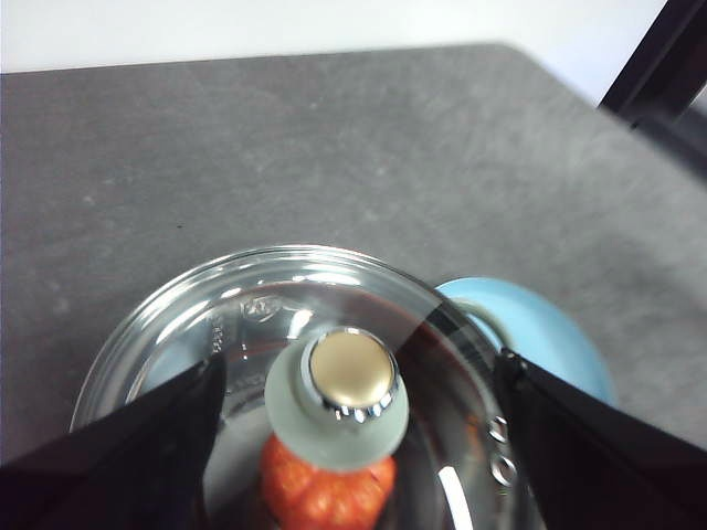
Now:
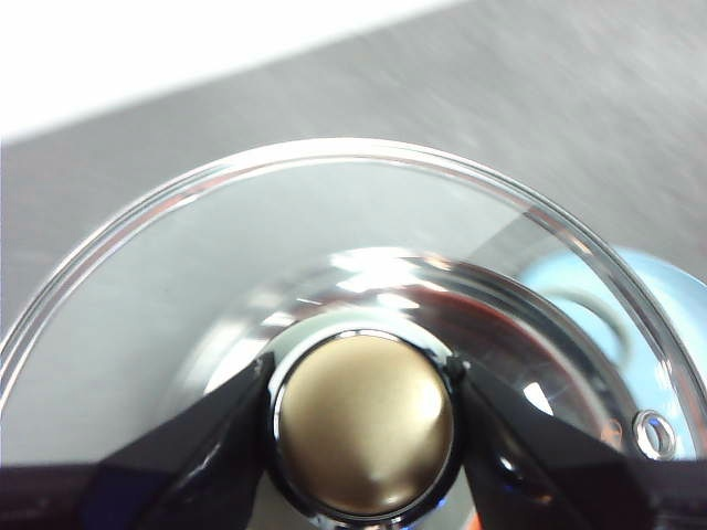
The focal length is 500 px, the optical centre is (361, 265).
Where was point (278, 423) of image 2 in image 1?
moved
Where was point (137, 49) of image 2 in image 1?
[58, 20]
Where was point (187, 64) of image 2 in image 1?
[108, 46]
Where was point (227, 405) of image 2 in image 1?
on the gripper
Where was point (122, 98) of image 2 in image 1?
[30, 67]
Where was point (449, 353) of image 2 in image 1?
moved
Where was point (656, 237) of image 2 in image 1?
[527, 278]
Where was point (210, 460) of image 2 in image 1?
on the gripper
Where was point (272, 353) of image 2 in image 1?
moved
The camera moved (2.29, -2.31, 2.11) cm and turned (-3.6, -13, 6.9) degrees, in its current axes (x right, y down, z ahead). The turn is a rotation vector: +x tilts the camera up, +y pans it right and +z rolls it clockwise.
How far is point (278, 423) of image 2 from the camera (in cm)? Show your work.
Match in image 1: it moved, so can't triangulate
Depth ~ 10.4 cm
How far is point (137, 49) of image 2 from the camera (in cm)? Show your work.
Match in image 1: (58, 20)
Lens distortion: small
Without the rotation = (58, 20) rotated by (3.6, 13, -6.9) degrees = (164, 38)
Disparity in x = 164 - 137 = 27 px
Pixels from centre = 164 - 361 = -197 px
Depth = (focal length * move right - pixels from centre * move ahead) / disparity = (500 * 2.29 - (-197) * 2.11) / 27 = (1145 - (-415.67)) / 27 = 1560.67 / 27 = 57.8 cm
